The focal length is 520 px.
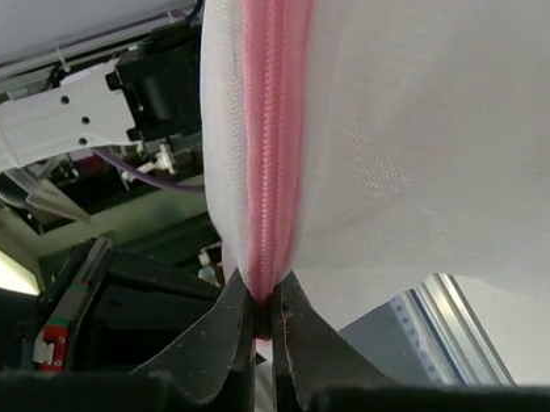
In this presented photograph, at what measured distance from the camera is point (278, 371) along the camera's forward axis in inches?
2.97

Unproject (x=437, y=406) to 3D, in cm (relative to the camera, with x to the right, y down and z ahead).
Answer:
(1.0, 1.3, 3.3)

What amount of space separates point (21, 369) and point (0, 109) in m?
0.300

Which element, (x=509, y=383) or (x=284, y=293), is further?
(x=509, y=383)

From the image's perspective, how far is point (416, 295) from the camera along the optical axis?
0.406 metres

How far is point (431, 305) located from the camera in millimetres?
388

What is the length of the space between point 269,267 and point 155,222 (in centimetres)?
529.1

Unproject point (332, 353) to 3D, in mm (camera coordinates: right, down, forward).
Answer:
(9, 24, 83)

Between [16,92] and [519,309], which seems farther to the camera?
[16,92]

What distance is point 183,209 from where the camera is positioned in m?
5.354

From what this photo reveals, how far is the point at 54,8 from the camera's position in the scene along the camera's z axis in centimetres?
71.0

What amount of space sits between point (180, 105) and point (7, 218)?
527.8cm

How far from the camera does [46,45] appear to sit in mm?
759

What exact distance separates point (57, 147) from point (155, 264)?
9.91 inches

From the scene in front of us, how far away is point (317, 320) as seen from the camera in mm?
99

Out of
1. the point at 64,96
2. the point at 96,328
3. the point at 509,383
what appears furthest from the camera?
the point at 64,96

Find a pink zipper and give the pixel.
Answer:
(277,82)

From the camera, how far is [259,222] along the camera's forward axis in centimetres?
11.4
